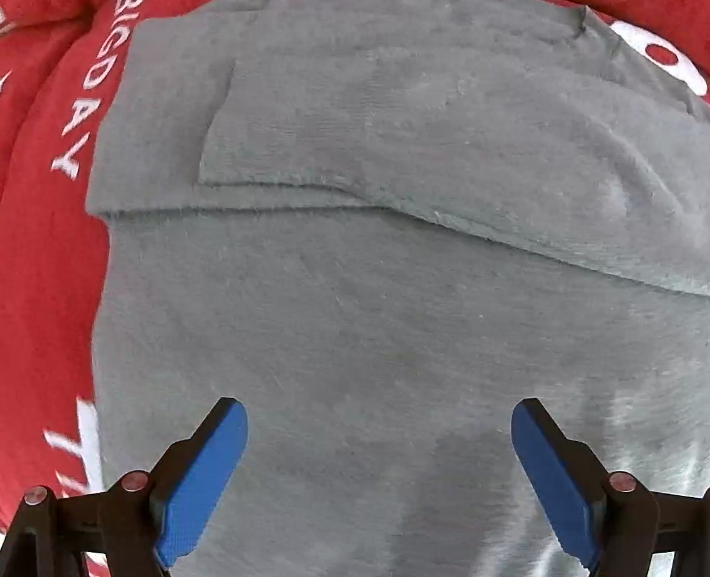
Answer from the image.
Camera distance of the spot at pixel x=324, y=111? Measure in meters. ~0.162 m
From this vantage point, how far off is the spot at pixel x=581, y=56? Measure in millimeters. ~192 mm
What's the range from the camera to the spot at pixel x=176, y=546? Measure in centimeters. ~6.1 cm
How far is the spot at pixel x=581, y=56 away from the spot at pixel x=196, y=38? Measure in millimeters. ~247 mm
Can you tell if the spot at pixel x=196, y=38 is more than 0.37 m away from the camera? nope
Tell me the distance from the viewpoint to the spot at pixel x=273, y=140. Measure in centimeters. ~15.8 cm
